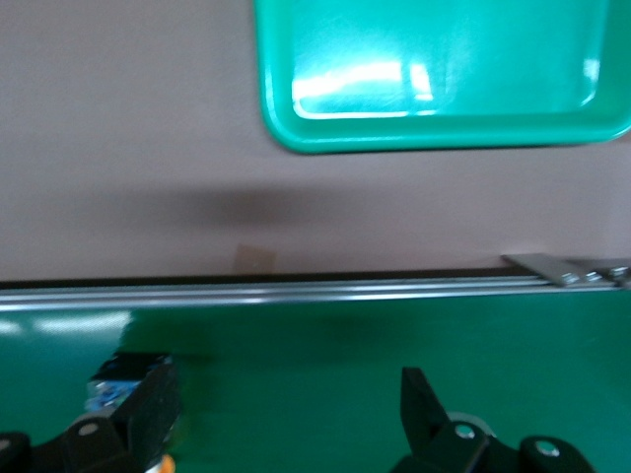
What is the distance between the camera and pixel (81, 139)?
25.9 cm
What is the Euclidean distance between pixel (440, 312) and pixel (299, 202)?
12.2 cm
please estimate depth for pixel (570, 337)
23.3 cm
Depth comparison between pixel (440, 312) and pixel (602, 213): which is farther?
Pixel (602, 213)
How far away from the viewer does pixel (191, 165) sit?
26.7 cm
What is the depth value of pixel (299, 202)?
27.6 cm
Give me the range from the camera to pixel (522, 72).
26.1 cm
